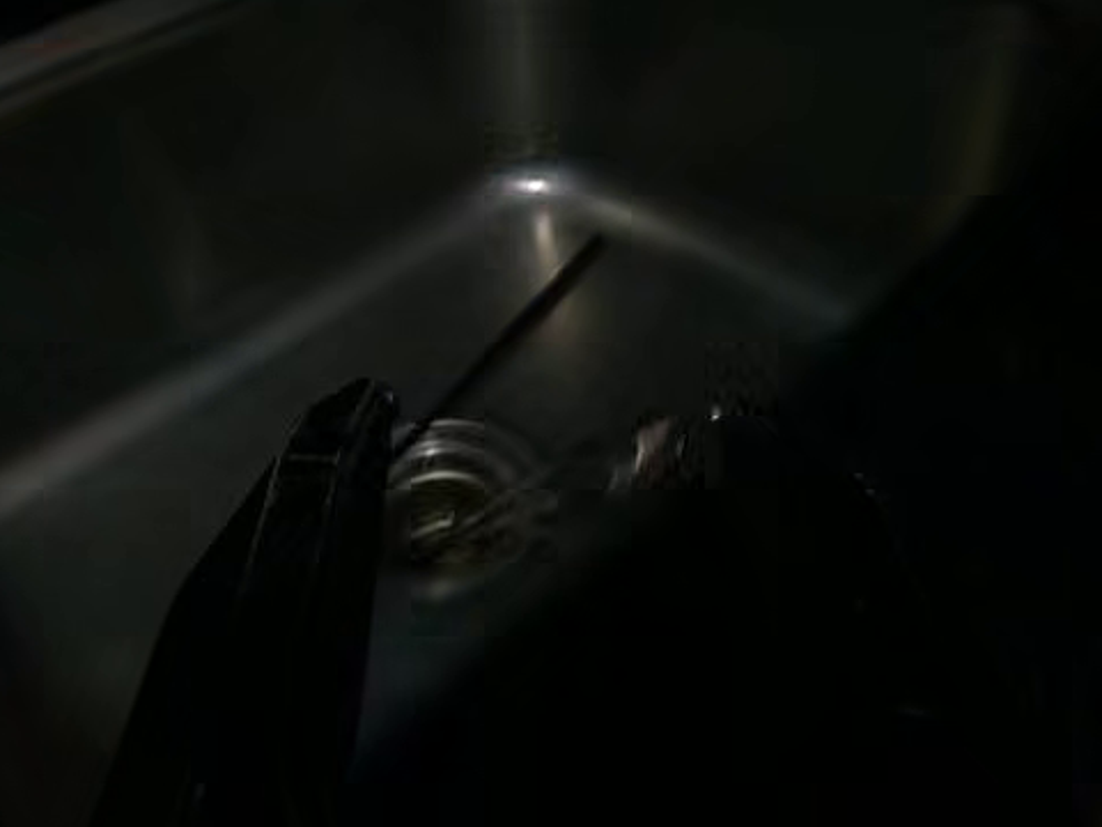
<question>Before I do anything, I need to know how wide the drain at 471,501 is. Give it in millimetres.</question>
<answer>I'd put it at 90 mm.</answer>
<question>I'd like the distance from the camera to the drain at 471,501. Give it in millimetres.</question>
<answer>The camera is 474 mm from the drain at 471,501.</answer>
